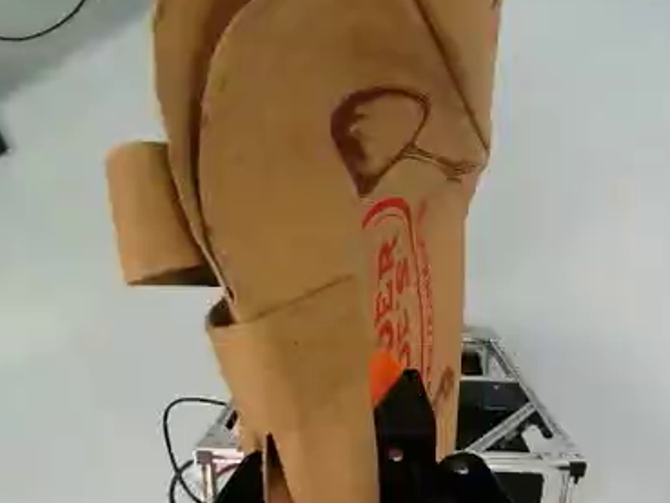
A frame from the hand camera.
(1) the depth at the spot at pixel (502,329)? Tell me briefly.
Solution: Depth: 43.6 inches.
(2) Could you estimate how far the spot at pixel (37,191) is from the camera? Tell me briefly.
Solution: 45.2 inches, roughly.
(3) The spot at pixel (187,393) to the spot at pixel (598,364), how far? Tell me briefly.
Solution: 44.3 inches
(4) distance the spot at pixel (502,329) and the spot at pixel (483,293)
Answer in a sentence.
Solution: It comes to 4.4 inches.
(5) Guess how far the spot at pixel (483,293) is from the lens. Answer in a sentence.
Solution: The camera is 43.2 inches from the spot at pixel (483,293).
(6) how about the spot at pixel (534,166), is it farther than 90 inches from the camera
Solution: no
